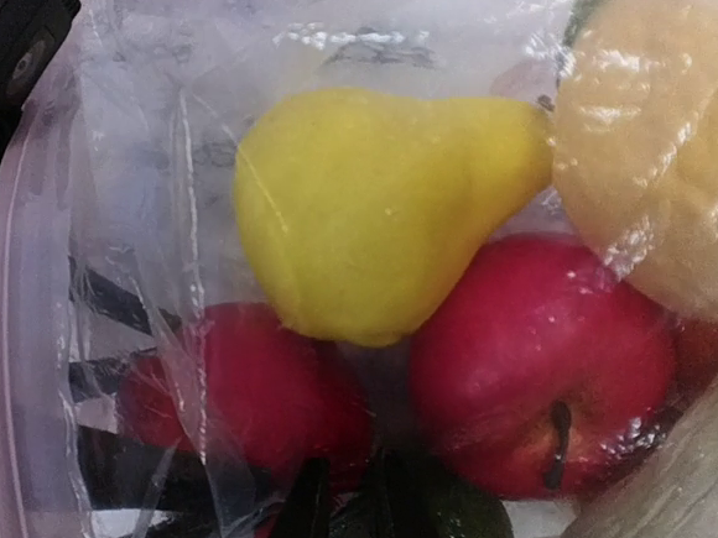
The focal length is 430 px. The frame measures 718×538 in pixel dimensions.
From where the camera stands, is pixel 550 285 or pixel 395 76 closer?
pixel 550 285

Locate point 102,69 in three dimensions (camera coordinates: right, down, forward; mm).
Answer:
(-145, -113, 193)

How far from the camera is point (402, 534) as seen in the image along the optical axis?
0.206 feet

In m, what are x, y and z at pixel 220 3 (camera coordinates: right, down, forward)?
(-0.074, -0.145, 0.192)

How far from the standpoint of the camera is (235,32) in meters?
0.194

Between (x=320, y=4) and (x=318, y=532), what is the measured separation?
21.6cm

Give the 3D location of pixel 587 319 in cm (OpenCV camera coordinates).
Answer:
(5.7, 1.3, 9.6)

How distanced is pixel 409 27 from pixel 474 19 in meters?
0.032

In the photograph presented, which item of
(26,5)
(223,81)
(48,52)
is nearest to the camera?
(26,5)

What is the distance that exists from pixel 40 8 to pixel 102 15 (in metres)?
0.200

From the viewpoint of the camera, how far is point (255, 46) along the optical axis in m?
0.192

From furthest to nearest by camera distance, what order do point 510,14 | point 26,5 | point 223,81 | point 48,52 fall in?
point 223,81, point 510,14, point 48,52, point 26,5

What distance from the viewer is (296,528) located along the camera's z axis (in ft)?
0.211

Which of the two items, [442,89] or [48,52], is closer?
[48,52]

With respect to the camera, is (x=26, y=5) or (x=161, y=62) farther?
(x=161, y=62)

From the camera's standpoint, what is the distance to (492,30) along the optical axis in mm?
170

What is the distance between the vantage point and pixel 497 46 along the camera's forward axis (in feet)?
0.555

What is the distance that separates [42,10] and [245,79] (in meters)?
0.136

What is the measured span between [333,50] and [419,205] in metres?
0.128

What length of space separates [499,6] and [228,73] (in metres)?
0.138

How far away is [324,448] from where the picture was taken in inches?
3.83

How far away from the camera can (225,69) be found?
0.192 metres

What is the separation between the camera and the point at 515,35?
16.7cm
